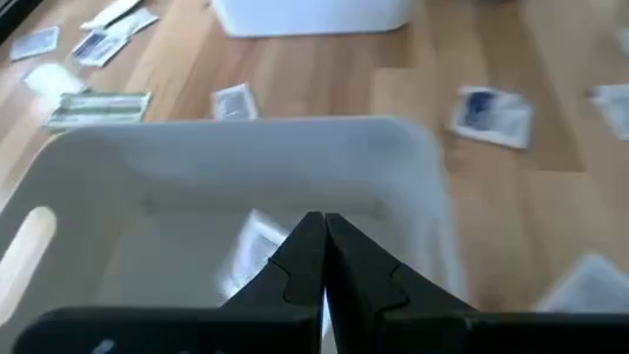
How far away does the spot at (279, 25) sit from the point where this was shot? 34.5 centimetres.
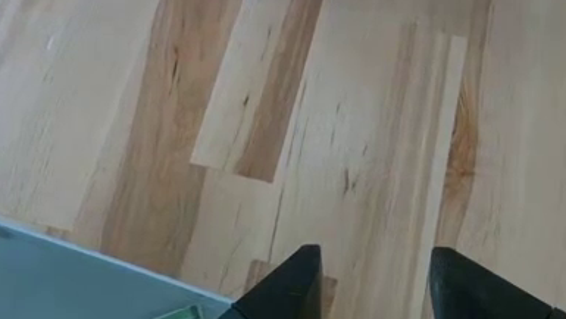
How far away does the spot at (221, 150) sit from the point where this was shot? 25.5 centimetres.
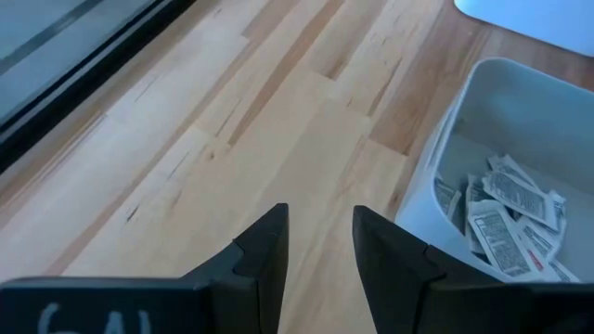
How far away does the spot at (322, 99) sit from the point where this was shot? 28.5 centimetres.
